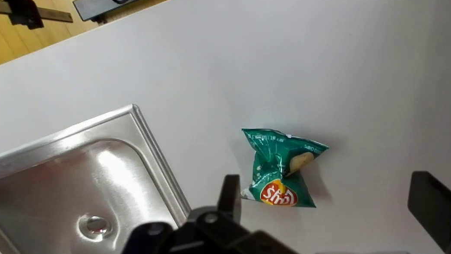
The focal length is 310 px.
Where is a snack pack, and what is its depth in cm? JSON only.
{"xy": [285, 151], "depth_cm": 44.2}
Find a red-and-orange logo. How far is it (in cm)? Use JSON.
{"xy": [277, 194], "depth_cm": 46.7}
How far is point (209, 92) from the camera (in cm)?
47.4
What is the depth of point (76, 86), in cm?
45.6
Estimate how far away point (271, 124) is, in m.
0.499
